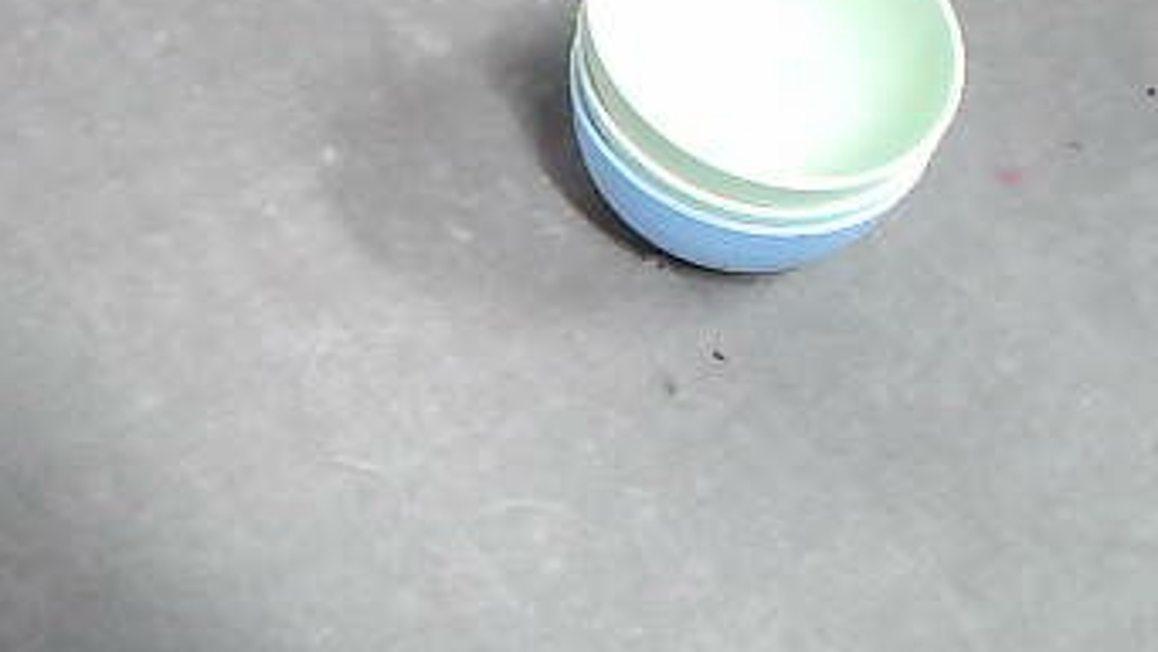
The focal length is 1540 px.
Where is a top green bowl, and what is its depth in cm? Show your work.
Pixel: (769, 32)
Edges: (585, 33), (959, 33)
Apparent size = 959 − 585 = 374 px
Real size ≈ 13.7 cm
Distance = focal length × real size ÷ apparent size = 1540 × 13.7 ÷ 374 = 56.4 cm
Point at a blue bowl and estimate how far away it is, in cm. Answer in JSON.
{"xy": [677, 225], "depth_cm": 56.3}
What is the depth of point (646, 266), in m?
0.589
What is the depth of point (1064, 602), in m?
0.532
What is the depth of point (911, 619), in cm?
52.1
